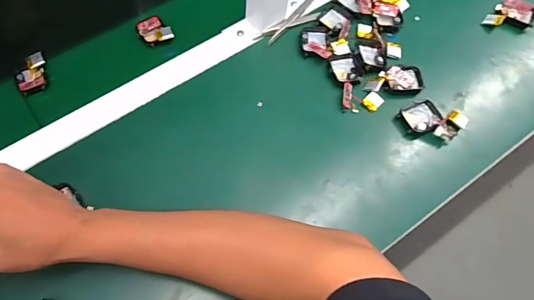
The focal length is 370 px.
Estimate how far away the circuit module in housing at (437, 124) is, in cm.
44.3
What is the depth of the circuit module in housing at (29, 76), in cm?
47.6
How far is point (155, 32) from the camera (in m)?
0.49
